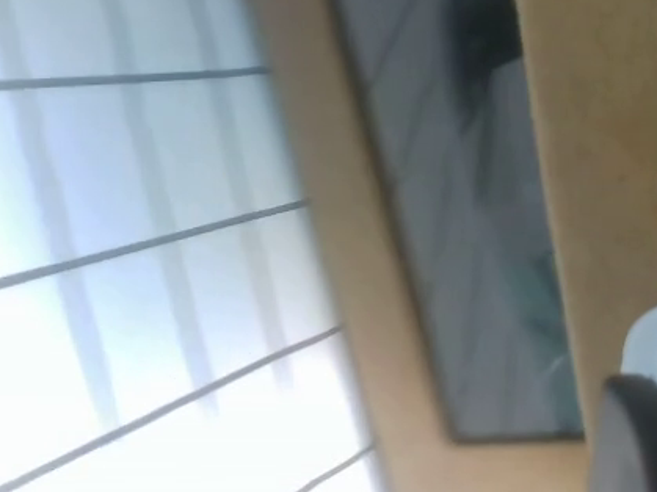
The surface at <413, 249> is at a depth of 330 mm.
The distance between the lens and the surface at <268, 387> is 321 mm.
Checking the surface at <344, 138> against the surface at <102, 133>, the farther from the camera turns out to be the surface at <344, 138>.
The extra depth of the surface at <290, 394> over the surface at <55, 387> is 81 mm.
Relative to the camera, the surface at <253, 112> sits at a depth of 334 mm.
